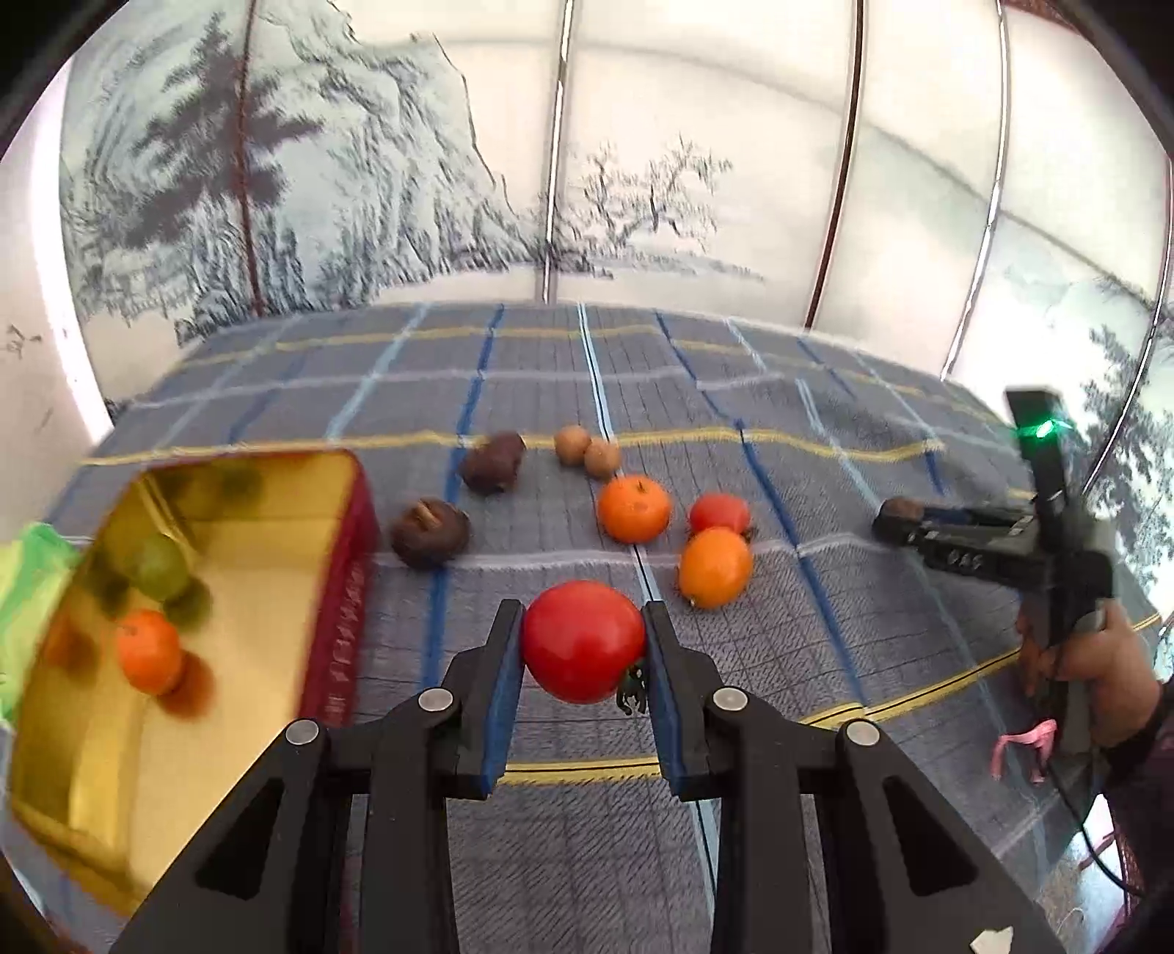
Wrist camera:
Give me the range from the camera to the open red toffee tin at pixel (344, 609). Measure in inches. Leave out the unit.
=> 6.5
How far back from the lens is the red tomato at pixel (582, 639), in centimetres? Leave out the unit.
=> 9.9
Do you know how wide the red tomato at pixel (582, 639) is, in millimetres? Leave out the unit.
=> 29
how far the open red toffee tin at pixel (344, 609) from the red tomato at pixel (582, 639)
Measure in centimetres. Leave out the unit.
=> 11.9
